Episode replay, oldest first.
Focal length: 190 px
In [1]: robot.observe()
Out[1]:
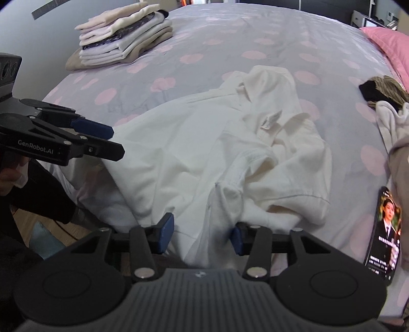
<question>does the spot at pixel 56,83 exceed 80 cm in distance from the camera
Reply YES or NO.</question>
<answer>YES</answer>
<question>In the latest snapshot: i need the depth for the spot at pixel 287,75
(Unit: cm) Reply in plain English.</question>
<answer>Somewhere near 37.1 cm.</answer>
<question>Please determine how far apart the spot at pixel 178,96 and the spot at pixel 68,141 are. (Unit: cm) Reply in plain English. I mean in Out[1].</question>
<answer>Straight line: 30.6 cm.</answer>
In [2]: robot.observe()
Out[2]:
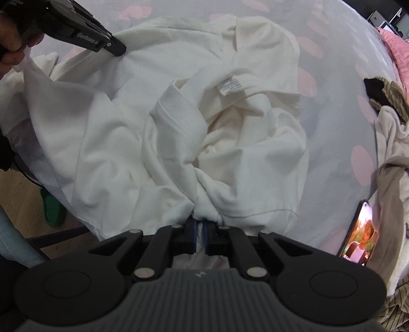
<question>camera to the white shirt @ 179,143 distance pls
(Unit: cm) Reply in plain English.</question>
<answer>Somewhere near 13.5 cm.</answer>
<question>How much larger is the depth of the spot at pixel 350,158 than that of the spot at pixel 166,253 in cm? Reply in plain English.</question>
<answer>15.7 cm more distance.</answer>
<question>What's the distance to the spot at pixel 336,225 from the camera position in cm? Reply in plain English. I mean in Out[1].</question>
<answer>Close to 21.0 cm.</answer>
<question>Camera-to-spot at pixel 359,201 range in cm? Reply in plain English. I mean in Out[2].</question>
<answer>Its depth is about 21.3 cm.</answer>
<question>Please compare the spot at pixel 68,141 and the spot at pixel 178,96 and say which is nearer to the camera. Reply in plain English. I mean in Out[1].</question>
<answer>I'd say the spot at pixel 68,141.</answer>
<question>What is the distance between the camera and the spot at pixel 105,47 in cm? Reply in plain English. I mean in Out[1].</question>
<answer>49.9 cm or so.</answer>
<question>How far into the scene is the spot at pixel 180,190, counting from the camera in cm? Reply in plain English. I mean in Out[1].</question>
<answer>22.3 cm.</answer>
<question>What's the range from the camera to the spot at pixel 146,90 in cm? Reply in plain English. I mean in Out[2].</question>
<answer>The spot at pixel 146,90 sits about 20.4 cm away.</answer>
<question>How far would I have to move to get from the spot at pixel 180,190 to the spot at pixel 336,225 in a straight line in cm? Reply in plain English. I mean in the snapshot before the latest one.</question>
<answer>Close to 21.5 cm.</answer>
